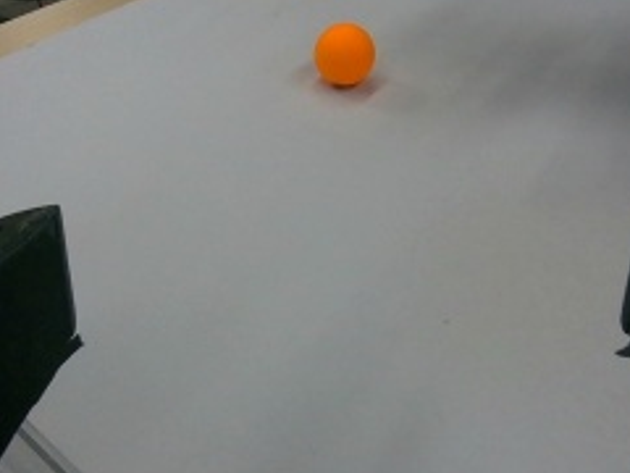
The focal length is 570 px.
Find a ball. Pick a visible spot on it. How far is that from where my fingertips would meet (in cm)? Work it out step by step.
Where the fingertips would meet: pixel (350, 219), depth ≈ 11.4 cm
Ball: pixel (345, 53), depth ≈ 36.6 cm
Forward = object depth - fingertip depth = 36.6 - 11.4 = 25.2 cm
Right of the fingertips ≈ 1.8 cm
Down from the fingertips ≈ -8.9 cm
Distance = sqrt(forward^2 + right^2 + down^2) = sqrt(25.2^2 + 1.8^2 + (-8.9)^2) = 26.8 cm
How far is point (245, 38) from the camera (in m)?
0.444
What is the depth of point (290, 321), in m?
0.245
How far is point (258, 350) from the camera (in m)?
0.234
